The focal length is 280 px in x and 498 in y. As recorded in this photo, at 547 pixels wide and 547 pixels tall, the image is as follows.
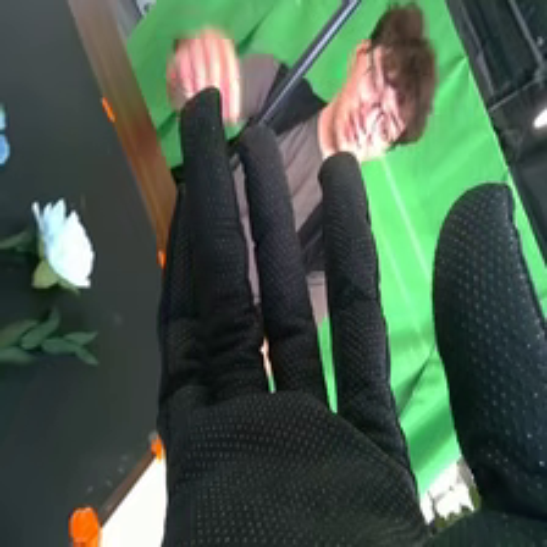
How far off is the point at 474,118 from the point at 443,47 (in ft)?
0.793

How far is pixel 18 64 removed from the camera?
0.951 ft

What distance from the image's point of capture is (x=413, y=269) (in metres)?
1.422

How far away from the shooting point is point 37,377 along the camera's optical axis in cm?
20.3

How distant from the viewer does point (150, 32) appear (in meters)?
1.212

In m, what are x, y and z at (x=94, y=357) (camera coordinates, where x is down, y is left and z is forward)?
(0.044, 0.165, 0.248)

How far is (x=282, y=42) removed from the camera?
1331mm

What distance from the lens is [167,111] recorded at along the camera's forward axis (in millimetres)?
1345

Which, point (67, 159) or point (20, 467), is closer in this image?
point (20, 467)

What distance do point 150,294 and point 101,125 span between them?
0.509ft

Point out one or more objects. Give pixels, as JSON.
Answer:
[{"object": "white flower", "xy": [64, 245]}]

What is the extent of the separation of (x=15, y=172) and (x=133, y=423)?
0.164 meters

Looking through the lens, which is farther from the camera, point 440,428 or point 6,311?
point 440,428

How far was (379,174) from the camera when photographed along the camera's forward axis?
1.391 m

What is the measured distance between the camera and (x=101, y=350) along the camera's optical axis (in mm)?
257

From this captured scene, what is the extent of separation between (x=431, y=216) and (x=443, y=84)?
355 mm

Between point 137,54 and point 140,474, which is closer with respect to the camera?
point 140,474

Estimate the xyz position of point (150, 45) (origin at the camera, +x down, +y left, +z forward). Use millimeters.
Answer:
(-572, 565, 1229)
